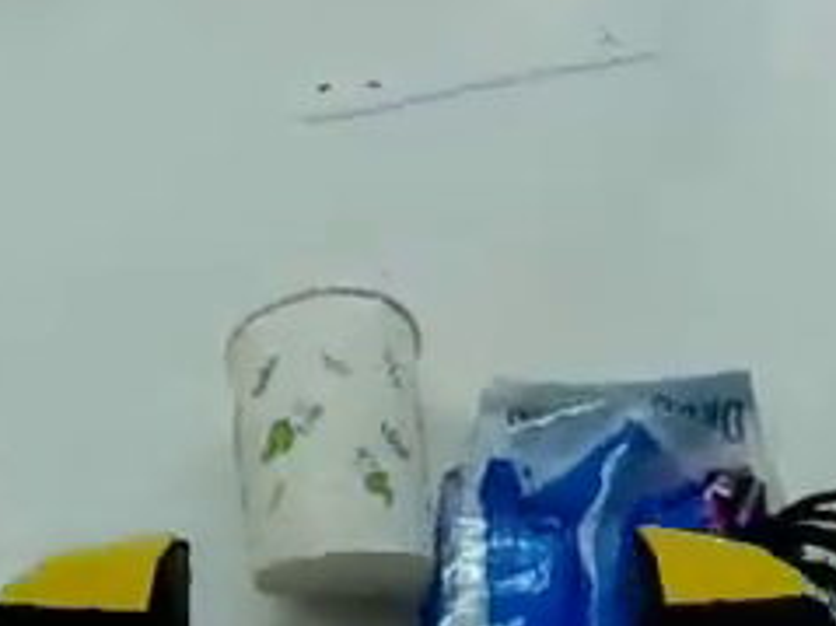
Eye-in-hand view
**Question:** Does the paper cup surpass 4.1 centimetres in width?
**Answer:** Yes

